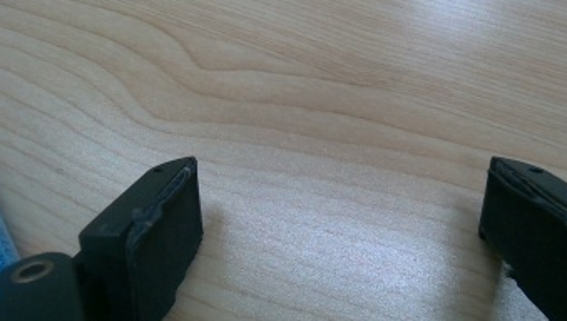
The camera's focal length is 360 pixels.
**Please report the distance between the lens and the point at 59,146. In centimetres, please.**
Estimated at 12.5 cm.

**What's the range from the camera to the point at 495,107? In centimetres, please.**
Somewhere near 12.0 cm.

**Quick one: the point at 477,286 or the point at 291,129, which is farther out from the camera?**
The point at 291,129, it's more distant.

**Depth check: is the point at 223,146 in front of the point at 521,193 from the camera's point of view?**
no

**please estimate depth for the point at 559,81
In centimetres, please.**
Roughly 12.3 cm from the viewpoint.

**How far is the point at 495,107 from the point at 477,286? In centimetres, please.**
That's roughly 6.2 cm.

